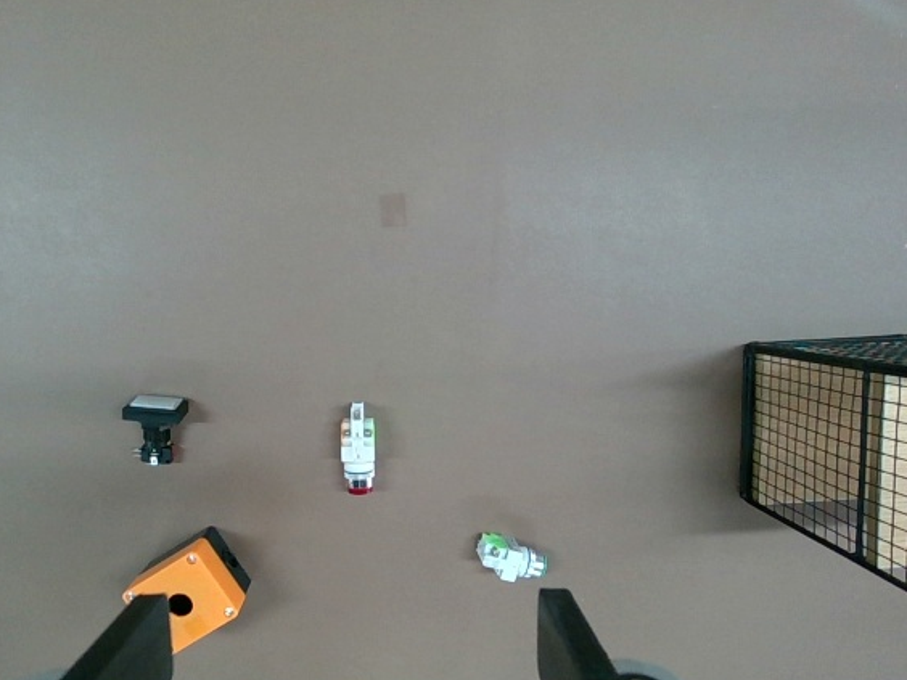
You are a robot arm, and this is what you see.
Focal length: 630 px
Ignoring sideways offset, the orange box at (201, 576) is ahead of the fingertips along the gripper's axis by 0.362 meters.
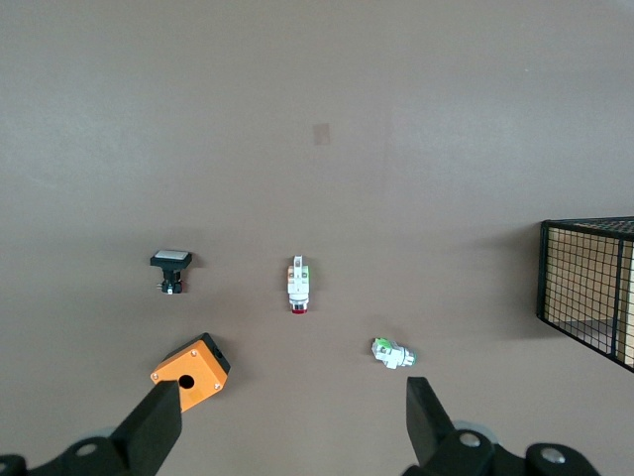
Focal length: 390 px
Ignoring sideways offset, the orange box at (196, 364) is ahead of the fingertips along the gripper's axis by 0.355 meters.
